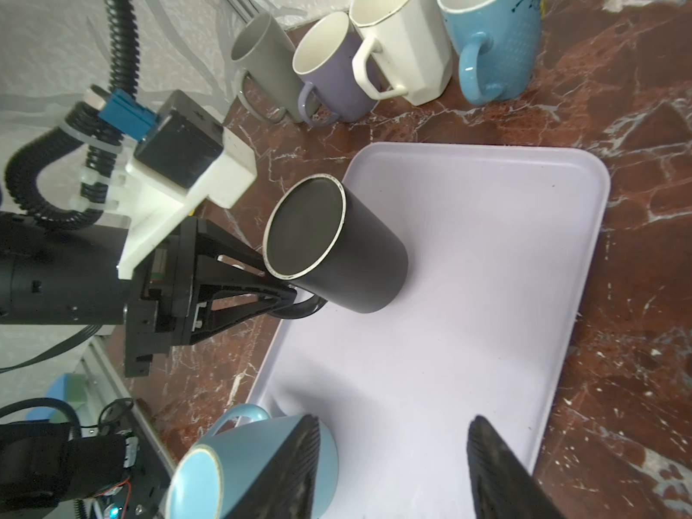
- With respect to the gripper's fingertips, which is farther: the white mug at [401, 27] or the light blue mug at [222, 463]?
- The white mug
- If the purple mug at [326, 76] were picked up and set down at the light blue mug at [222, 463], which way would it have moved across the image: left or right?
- Left
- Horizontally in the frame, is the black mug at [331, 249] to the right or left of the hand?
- Left
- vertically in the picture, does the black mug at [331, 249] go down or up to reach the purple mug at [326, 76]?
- Up
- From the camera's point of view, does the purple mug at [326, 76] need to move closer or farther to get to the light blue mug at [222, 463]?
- Closer
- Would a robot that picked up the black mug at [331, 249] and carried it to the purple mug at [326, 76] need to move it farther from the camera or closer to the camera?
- Farther
